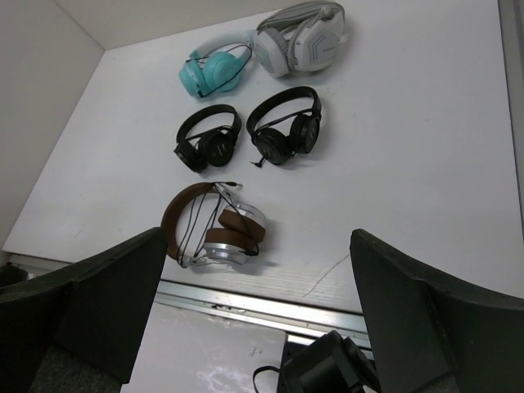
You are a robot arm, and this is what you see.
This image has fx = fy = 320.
> Suppose the brown headband seen at (193, 191) gets packed so it sits right over the headphones seen at (277, 147). In the photo, does the brown headband seen at (193, 191) move left or right?
Right.
> To give the brown headband seen at (193, 191) more sideways clearance from the headphones seen at (277, 147), which way should the brown headband seen at (193, 191) be slid in the image, right or left?
Left.
